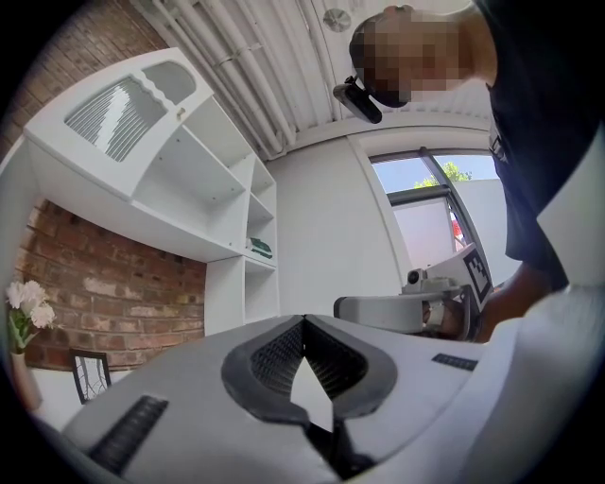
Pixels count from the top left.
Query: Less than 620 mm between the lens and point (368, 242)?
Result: no
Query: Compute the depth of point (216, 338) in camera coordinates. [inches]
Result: 2.4
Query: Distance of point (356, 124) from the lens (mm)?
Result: 1410
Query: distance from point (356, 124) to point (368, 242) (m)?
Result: 1.508
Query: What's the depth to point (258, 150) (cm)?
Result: 150.7
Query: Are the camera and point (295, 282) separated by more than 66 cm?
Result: yes
